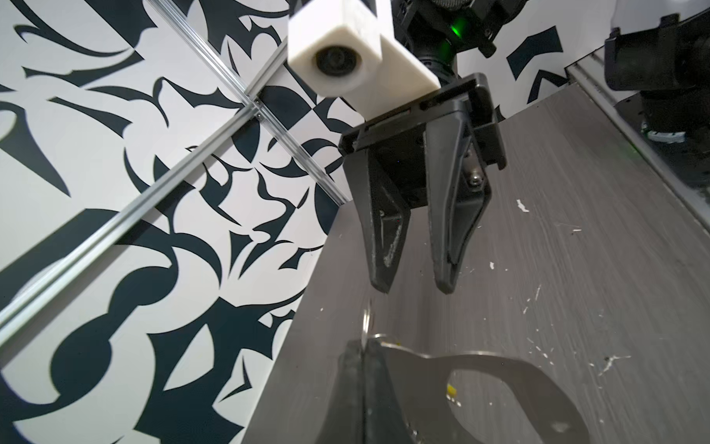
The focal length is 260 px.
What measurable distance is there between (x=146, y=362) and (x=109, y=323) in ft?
0.291

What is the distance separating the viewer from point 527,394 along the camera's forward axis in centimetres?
27.8

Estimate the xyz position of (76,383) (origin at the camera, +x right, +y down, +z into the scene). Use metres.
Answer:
(-0.435, 0.235, 0.431)

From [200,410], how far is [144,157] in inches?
19.76

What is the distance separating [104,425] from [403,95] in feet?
2.085

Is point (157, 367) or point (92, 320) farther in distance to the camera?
point (157, 367)

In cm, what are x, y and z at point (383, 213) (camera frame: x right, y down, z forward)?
(2.0, -0.6, 18.1)

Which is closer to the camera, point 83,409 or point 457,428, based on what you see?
point 457,428

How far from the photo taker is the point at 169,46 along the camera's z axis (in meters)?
0.682

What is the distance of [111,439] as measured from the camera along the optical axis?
1.451ft

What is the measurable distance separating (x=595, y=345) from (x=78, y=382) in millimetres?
707

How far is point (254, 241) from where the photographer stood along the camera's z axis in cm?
71.7

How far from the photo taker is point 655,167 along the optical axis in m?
0.318

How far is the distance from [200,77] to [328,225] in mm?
565

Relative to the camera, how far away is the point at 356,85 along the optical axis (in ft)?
0.392

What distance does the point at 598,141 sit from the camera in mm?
398

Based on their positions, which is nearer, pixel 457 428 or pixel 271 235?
pixel 457 428

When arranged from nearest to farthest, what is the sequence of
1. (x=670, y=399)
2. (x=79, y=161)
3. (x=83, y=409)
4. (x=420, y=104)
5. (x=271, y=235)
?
(x=420, y=104), (x=670, y=399), (x=83, y=409), (x=79, y=161), (x=271, y=235)

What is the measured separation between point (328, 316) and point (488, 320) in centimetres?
34.5

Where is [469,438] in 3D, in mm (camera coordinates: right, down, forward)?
(124, 218, 290)

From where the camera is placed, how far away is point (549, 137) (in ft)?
1.550

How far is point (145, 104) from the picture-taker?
0.603m

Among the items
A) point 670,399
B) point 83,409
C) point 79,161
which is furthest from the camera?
point 79,161
